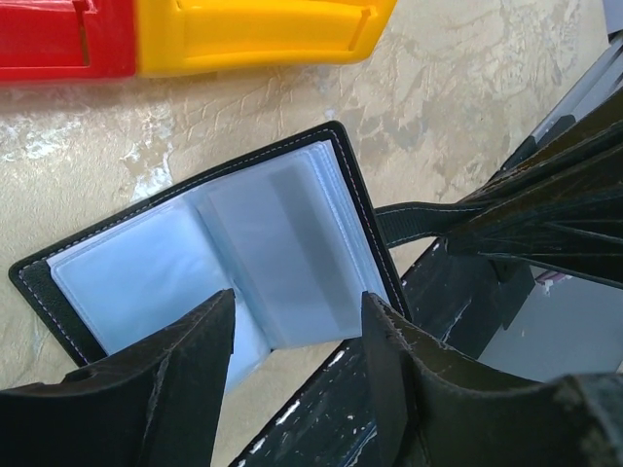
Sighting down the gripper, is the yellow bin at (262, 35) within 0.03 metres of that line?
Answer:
No.
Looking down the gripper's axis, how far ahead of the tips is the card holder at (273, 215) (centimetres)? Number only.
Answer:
3.7
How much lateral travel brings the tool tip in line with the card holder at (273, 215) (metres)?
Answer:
0.011 left
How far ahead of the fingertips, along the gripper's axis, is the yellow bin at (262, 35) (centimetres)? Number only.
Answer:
8.6
